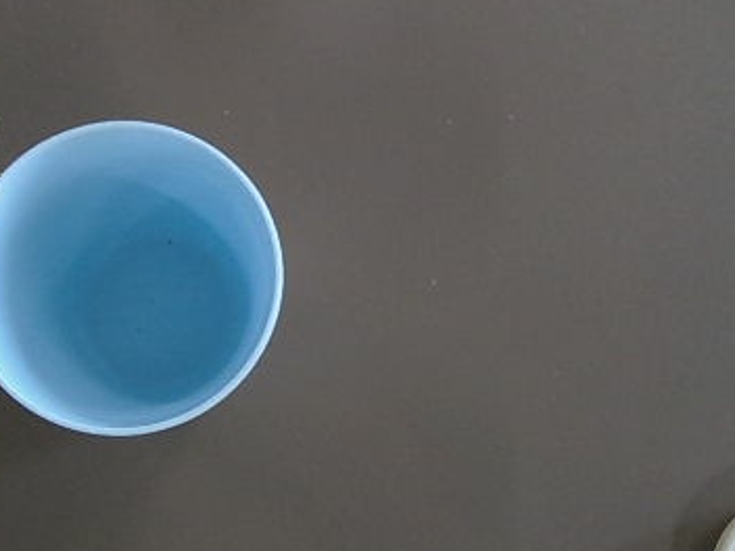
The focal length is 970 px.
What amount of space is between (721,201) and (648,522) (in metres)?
0.111

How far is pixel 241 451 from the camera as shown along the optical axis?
0.307 meters

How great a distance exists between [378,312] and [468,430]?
0.158 ft

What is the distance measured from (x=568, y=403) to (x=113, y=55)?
0.624ft

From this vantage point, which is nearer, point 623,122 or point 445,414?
point 445,414

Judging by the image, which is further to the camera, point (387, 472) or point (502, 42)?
point (502, 42)

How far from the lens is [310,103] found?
1.077 feet

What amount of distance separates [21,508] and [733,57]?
0.929 ft

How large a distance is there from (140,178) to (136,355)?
6.9cm

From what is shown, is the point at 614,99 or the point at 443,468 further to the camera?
the point at 614,99

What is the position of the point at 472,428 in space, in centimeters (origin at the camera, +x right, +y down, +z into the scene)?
(3.4, 5.0, 31.7)

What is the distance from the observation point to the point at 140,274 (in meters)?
0.310

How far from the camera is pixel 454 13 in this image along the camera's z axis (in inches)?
13.36

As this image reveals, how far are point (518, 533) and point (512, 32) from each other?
16.9 centimetres

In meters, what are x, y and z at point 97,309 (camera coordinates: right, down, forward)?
(-0.087, 0.011, 0.306)

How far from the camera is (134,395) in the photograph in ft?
0.994

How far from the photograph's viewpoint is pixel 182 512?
301mm

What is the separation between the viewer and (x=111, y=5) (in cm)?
32.6

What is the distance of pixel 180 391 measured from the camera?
1.002 ft

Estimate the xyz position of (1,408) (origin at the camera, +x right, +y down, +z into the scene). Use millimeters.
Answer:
(-116, 42, 300)

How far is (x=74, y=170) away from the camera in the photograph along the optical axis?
242 millimetres
